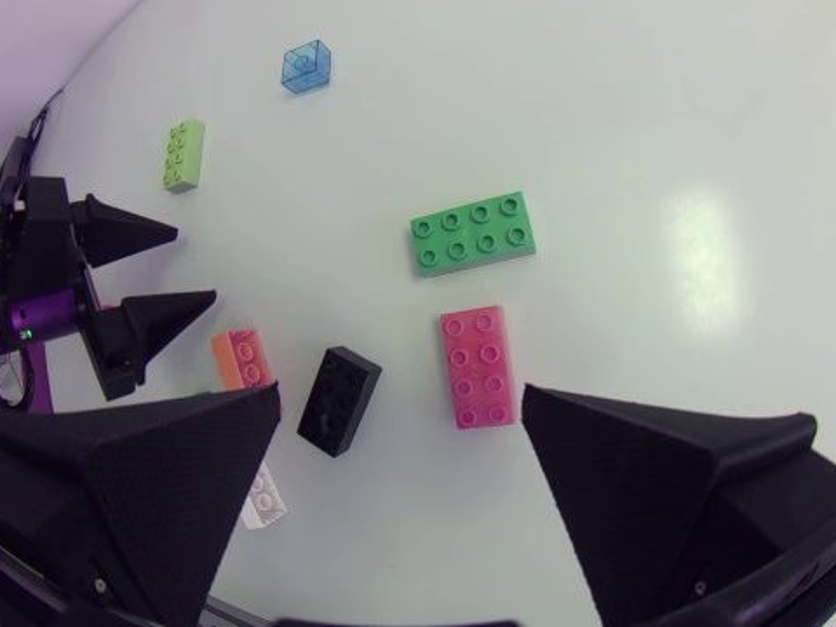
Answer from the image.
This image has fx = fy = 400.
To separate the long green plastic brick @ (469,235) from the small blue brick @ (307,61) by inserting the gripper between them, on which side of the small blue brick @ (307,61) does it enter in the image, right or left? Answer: right
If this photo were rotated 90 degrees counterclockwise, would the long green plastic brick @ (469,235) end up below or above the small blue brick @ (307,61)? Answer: above
